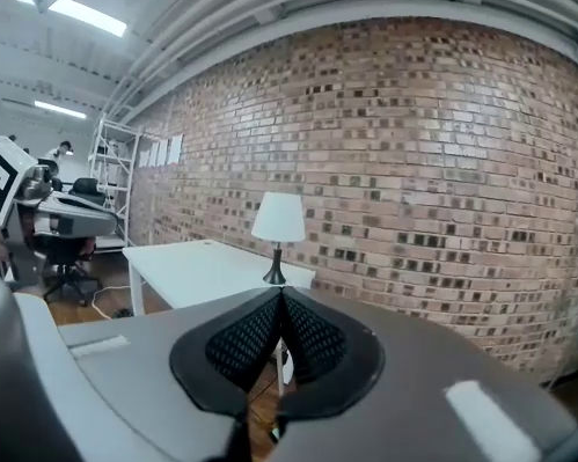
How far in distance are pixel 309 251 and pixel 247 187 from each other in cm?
56.3

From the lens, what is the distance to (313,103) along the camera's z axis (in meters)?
0.84

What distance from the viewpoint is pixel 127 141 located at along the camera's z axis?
6.795 ft

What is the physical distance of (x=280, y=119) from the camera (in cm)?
93.4

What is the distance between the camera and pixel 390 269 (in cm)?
77.2

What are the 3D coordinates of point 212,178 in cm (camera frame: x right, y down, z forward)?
(-58.1, -38.4, 120.7)

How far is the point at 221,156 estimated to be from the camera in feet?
3.79

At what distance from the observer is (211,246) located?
1089 millimetres

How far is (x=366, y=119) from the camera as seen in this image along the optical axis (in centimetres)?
74.0

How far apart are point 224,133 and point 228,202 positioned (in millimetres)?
537

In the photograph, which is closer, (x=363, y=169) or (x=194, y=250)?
(x=363, y=169)

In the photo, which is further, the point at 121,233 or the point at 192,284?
the point at 121,233

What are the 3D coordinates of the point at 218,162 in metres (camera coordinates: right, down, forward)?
(-0.529, -0.501, 1.172)

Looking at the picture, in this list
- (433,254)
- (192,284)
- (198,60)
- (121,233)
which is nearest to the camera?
(192,284)

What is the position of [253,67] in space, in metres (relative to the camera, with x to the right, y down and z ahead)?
(-0.272, -1.264, 0.989)

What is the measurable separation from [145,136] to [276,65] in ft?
7.19

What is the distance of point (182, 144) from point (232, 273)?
4.653ft

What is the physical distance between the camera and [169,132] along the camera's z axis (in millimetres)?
1489

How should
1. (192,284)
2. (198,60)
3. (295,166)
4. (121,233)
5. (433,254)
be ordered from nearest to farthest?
(192,284), (433,254), (295,166), (198,60), (121,233)

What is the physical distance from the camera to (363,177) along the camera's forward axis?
2.578 feet

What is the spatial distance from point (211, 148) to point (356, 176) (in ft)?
3.59

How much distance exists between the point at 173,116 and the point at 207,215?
4.472 ft

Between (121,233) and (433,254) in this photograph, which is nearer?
(433,254)
